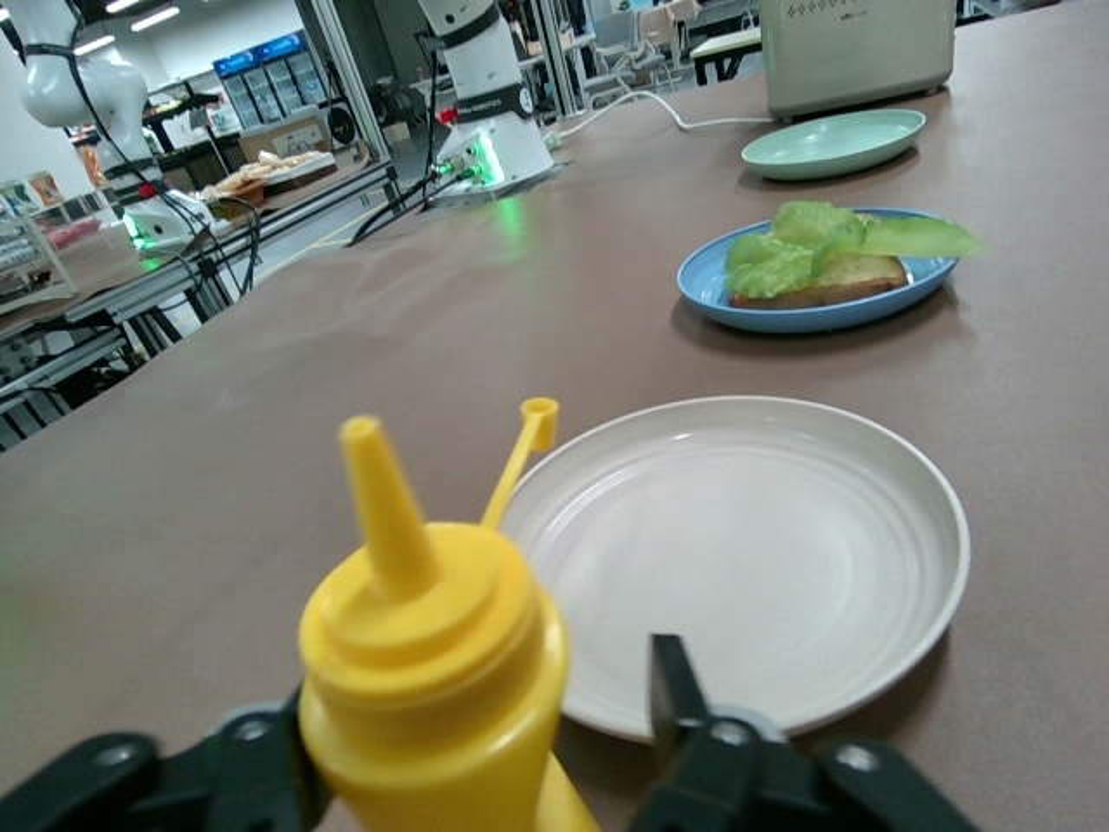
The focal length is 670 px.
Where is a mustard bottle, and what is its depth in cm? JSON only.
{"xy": [437, 650], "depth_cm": 9.8}
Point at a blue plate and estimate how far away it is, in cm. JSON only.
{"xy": [702, 286], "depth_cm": 52.5}
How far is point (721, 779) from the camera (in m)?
0.100
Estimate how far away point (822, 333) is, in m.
0.444
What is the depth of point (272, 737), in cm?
11.0
